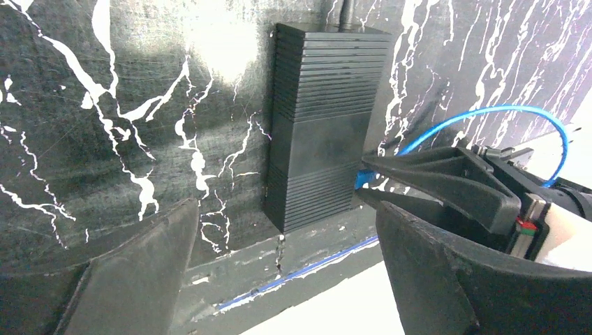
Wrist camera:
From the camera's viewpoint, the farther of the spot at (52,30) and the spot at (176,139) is the spot at (176,139).
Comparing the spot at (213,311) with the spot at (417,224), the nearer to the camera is the spot at (417,224).
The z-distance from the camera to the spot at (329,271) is 35 cm.
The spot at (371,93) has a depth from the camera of 20 cm.
